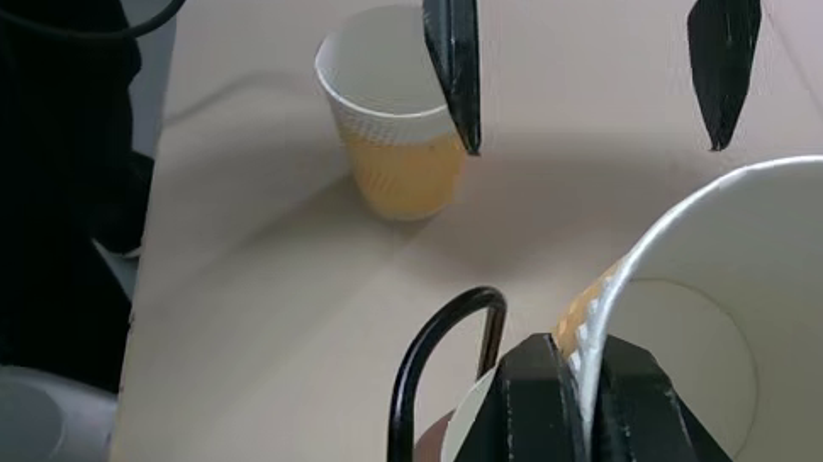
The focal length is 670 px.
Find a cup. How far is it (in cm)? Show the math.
Location: (375, 72)
Endpoints: (359, 14), (423, 217)
Apparent size = √((423 − 359)² + (217 − 14)²) = 213 px
Real size ≈ 10.0 cm
Depth = focal length × real size / apparent size = 670 × 10.0 / 213 = 31.5 cm
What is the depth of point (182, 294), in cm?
31.7
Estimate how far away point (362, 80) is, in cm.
31.7
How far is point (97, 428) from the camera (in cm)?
43.2
